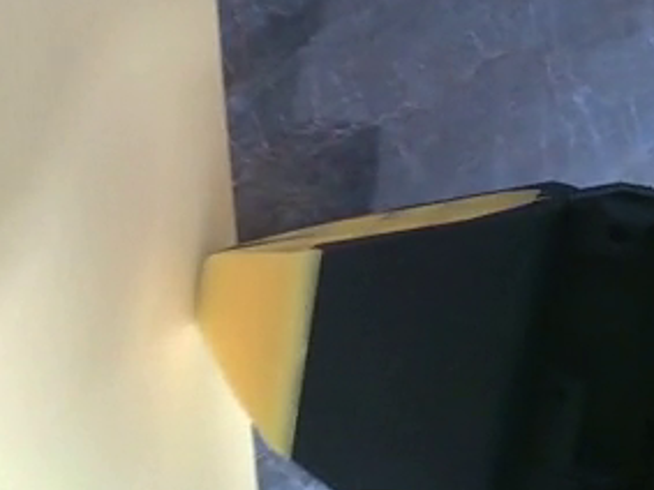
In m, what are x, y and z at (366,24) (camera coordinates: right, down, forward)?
(0.008, -0.047, 0.190)

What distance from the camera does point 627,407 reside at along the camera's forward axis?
136mm

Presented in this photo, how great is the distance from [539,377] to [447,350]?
14 mm

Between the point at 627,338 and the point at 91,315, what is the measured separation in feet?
0.294

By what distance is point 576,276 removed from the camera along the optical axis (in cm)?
13.5

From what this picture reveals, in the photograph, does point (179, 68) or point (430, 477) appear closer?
point (430, 477)

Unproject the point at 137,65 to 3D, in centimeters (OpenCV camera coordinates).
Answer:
(-3.4, -3.2, 15.7)

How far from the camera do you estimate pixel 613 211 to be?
133 mm

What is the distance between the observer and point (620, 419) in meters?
0.136

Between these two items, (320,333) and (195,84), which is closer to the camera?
(320,333)

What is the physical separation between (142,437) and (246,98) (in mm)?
68

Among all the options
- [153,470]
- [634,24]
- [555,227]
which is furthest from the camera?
[634,24]

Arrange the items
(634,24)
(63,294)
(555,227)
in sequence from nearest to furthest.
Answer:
(555,227) → (63,294) → (634,24)

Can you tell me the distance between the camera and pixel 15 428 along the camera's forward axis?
6.17 inches

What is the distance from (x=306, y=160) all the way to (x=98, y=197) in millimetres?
47

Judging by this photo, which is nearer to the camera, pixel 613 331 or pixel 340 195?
pixel 613 331

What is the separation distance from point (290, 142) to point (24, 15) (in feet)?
0.200

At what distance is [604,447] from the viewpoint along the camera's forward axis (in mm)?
137

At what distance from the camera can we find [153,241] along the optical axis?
0.167 m

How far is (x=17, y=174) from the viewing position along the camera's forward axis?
0.483 feet

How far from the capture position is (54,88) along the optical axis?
148 millimetres

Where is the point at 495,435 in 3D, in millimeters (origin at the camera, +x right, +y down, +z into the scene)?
(25, 28, 139)
